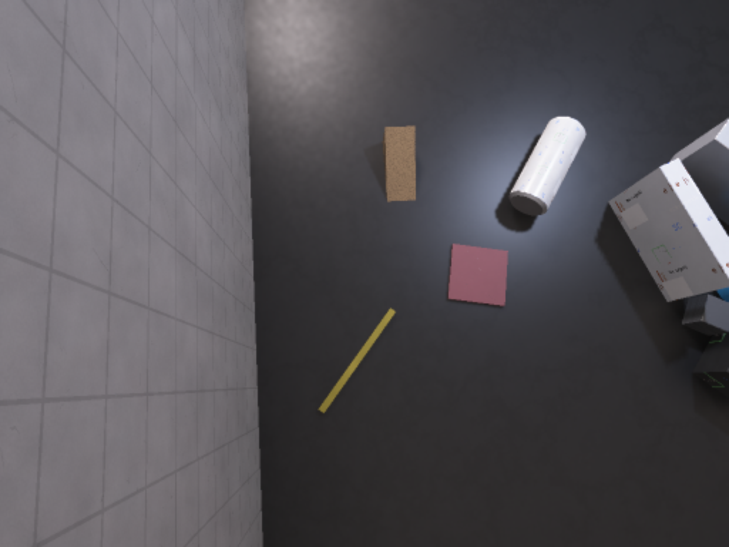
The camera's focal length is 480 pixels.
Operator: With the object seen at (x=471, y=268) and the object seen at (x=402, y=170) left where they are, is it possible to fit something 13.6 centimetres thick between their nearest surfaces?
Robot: Nope
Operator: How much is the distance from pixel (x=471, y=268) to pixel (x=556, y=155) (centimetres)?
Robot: About 18.3 centimetres
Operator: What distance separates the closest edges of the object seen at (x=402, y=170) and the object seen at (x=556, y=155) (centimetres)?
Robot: About 12.5 centimetres
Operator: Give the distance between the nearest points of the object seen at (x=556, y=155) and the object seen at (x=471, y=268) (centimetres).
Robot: About 6.0 centimetres
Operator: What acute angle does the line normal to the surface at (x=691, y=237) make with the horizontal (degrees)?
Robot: About 0 degrees
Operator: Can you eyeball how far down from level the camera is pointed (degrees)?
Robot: About 77 degrees
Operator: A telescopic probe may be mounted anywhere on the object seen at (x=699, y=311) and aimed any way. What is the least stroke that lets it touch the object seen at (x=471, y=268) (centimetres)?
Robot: About 24.1 centimetres
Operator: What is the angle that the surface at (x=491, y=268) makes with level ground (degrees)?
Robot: About 0 degrees
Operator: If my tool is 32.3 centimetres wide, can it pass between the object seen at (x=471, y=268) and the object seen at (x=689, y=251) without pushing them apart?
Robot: Nope
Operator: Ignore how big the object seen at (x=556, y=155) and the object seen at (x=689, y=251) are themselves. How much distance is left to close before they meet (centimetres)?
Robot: About 7.5 centimetres
